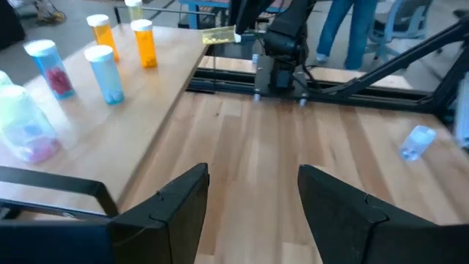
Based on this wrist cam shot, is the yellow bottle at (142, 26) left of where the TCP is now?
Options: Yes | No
Yes
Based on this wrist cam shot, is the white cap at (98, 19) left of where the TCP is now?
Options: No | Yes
Yes
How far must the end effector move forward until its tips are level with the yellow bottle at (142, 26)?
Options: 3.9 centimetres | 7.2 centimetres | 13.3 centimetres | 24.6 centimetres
24.6 centimetres
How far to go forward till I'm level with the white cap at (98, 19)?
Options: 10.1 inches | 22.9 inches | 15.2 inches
10.1 inches
